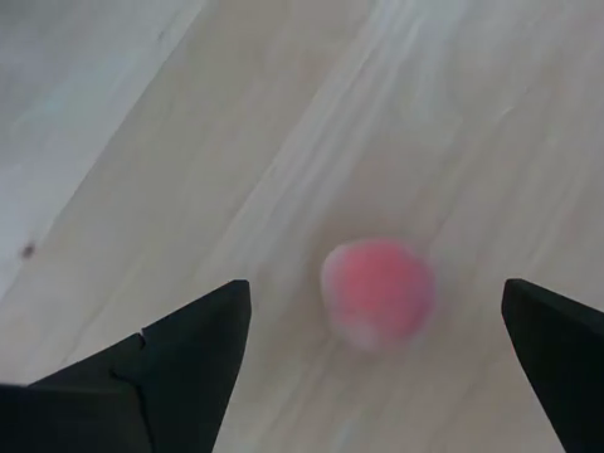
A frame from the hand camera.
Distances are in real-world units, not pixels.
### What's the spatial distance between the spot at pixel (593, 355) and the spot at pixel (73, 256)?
14.1 centimetres.

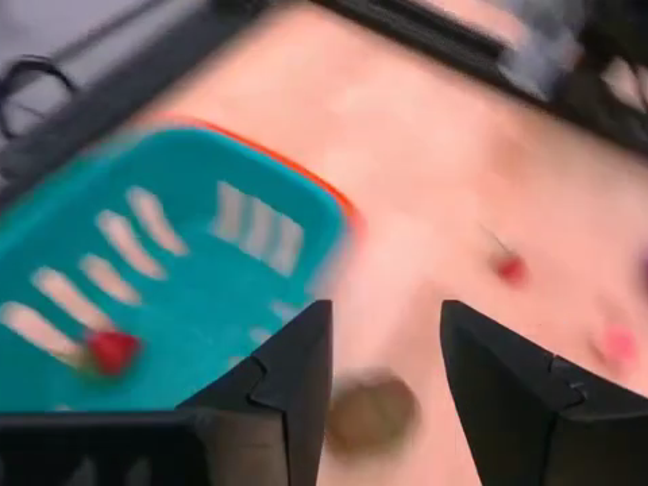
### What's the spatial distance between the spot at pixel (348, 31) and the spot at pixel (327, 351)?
52.8 centimetres.

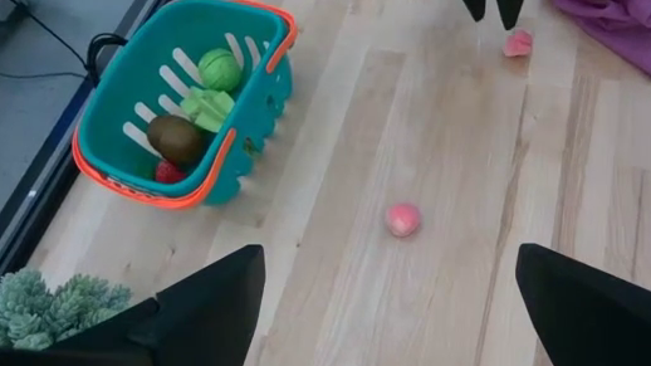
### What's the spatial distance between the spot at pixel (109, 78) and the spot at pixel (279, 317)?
29.2 centimetres.

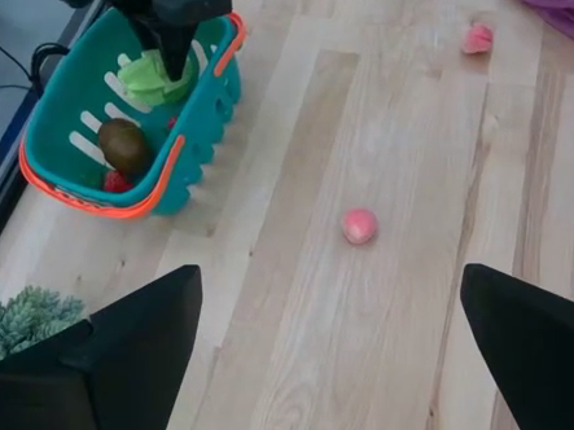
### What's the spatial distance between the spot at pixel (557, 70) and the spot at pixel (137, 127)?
44.4 centimetres.

